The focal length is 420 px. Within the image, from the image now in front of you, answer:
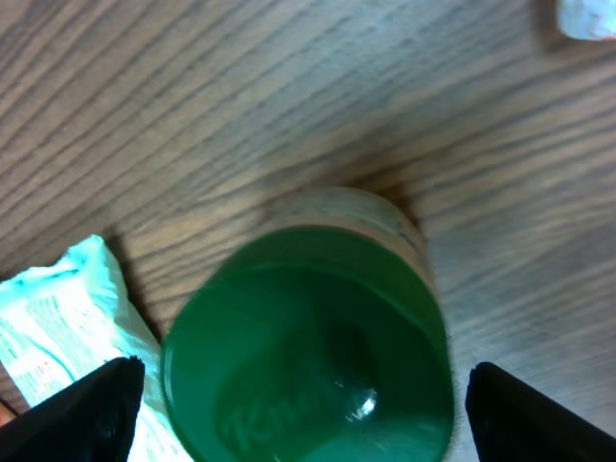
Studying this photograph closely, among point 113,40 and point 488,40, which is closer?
point 488,40

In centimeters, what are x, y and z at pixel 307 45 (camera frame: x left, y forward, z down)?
(0.0, 14.8, -6.7)

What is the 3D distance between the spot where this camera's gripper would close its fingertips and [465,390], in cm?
10.7

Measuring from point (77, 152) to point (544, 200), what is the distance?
187 mm

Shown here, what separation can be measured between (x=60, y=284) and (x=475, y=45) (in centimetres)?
17.9

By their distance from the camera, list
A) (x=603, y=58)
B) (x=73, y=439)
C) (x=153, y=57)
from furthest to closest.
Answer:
(x=153, y=57), (x=603, y=58), (x=73, y=439)

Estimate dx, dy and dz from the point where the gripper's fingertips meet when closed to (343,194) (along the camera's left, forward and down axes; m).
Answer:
(-0.013, 0.054, -0.047)

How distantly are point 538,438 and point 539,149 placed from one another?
4.21 inches

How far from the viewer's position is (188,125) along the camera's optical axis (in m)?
0.165

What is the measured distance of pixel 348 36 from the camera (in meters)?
0.145

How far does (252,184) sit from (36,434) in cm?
11.8

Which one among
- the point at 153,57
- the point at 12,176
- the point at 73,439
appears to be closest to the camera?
the point at 73,439

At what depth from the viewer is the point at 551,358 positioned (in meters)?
0.162

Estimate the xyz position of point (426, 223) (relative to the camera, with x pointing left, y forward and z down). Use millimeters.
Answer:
(-45, 157, -3)

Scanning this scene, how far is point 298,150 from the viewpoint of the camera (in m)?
0.159

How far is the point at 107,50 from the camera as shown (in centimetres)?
16.3

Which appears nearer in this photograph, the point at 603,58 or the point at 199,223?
the point at 603,58

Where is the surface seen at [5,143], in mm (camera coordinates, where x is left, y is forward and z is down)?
(135, 183, -39)

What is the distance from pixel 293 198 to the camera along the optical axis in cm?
16.4

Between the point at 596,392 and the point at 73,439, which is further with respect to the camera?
the point at 596,392

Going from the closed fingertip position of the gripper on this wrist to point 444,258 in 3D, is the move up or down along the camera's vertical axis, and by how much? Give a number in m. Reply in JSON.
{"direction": "up", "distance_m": 0.024}

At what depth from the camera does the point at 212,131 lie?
0.537 ft

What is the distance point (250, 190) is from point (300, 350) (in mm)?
97

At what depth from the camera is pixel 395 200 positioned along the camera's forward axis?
6.18 inches

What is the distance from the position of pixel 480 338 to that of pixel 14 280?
195 millimetres

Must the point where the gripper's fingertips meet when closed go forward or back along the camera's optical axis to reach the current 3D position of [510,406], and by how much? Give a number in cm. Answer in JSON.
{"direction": "back", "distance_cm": 2.0}

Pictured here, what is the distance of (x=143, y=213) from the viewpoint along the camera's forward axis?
17.9 centimetres
